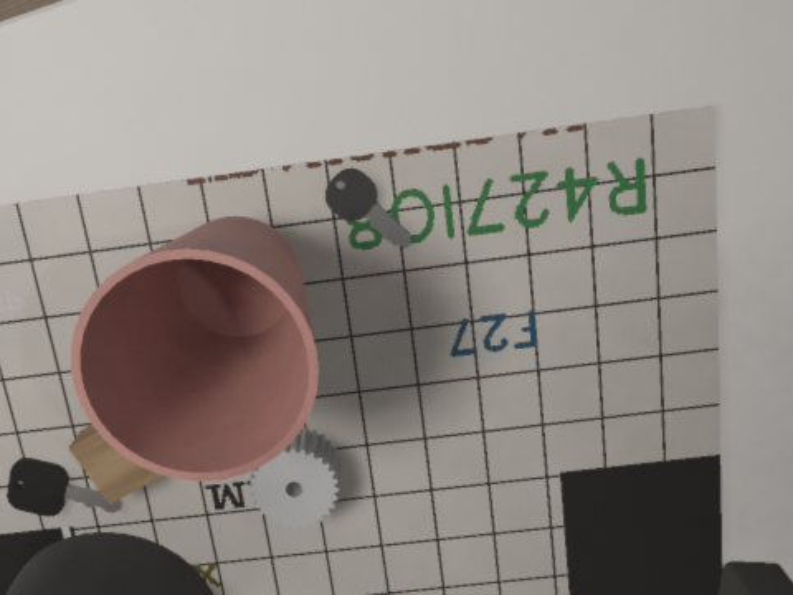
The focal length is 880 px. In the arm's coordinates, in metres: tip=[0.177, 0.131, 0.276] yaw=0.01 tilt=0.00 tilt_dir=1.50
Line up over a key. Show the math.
Key: pixel (362, 205)
Spot straight below the gripper: (355, 197)
Error right in the picture ≈ 0.003 m
Error up in the picture ≈ -0.004 m
Picture right, in the arm's axes = (cos(yaw), sin(yaw)) = (cos(0.01), sin(0.01)) = (1.000, 0.010)
Picture up, in the arm's axes = (-sin(yaw), cos(yaw)) = (-0.010, 1.000)
Move = error right × picture right + error up × picture up = 0.003 × (1.000, 0.010) + (-0.004) × (-0.010, 1.000) = (0.003, -0.004) m
New position = tip + move = (0.177, 0.131) + (0.003, -0.004) = (0.180, 0.127) m
Distance to move = √(0.003² + (-0.004)²) = 0.005 m
Lined up to begin with (within 0.02 m)? 0.005 < 0.02, so yes
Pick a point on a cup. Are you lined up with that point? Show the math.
Cup: pixel (200, 352)
Spot straight below the gripper: (355, 197)
Error right in the picture ≈ -0.061 m
Error up in the picture ≈ -0.061 m
Picture right, in the arm's axes = (cos(yaw), sin(yaw)) = (cos(0.01), sin(0.01)) = (1.000, 0.010)
Picture up, in the arm's axes = (-sin(yaw), cos(yaw)) = (-0.010, 1.000)
Move = error right × picture right + error up × picture up = -0.061 × (1.000, 0.010) + (-0.061) × (-0.010, 1.000) = (-0.060, -0.062) m
New position = tip + move = (0.177, 0.131) + (-0.060, -0.062) = (0.117, 0.069) m
Distance to move = √((-0.060)² + (-0.062)²) = 0.086 m
Lined up (within 0.02 m)? 0.086 ≥ 0.02, so no
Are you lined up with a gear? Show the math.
Gear: pixel (298, 481)
Spot straight below the gripper: (355, 197)
Error right in the picture ≈ -0.021 m
Error up in the picture ≈ -0.120 m
Picture right, in the arm's axes = (cos(yaw), sin(yaw)) = (cos(0.01), sin(0.01)) = (1.000, 0.010)
Picture up, in the arm's axes = (-sin(yaw), cos(yaw)) = (-0.010, 1.000)
Move = error right × picture right + error up × picture up = -0.021 × (1.000, 0.010) + (-0.120) × (-0.010, 1.000) = (-0.020, -0.120) m
New position = tip + move = (0.177, 0.131) + (-0.020, -0.120) = (0.157, 0.011) m
Distance to move = √((-0.020)² + (-0.120)²) = 0.122 m
Lined up (within 0.02 m)? 0.122 ≥ 0.02, so no
